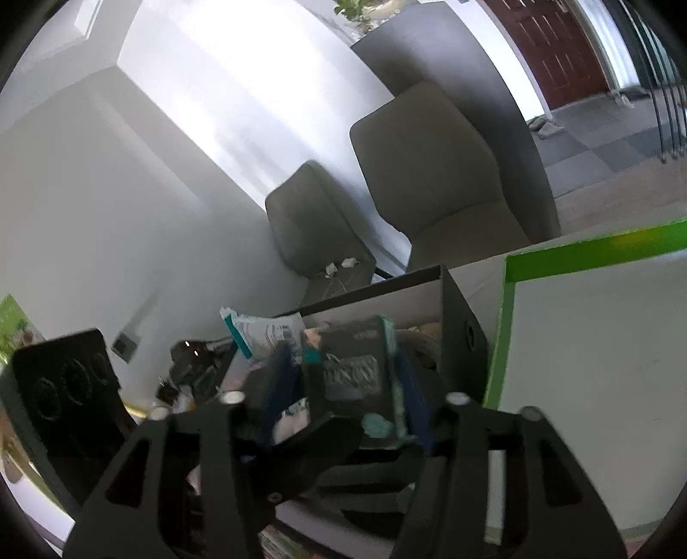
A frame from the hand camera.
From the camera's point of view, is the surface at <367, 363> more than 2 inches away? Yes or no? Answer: yes
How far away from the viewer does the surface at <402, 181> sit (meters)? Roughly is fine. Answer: The surface at <402, 181> sits about 0.86 meters away.
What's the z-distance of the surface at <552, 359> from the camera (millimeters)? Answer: The surface at <552, 359> sits about 136 millimeters away.
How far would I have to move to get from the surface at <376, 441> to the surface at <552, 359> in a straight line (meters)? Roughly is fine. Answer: About 0.14 meters apart.
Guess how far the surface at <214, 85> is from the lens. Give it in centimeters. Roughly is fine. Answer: Estimated at 83 centimeters.
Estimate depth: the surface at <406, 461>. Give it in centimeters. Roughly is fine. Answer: It's 15 centimeters away.
